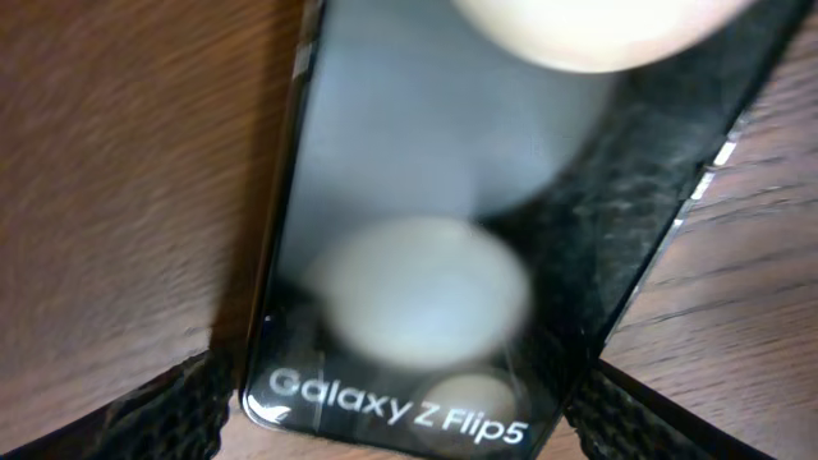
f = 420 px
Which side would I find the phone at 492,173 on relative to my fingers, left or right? Pretty sure it's right.
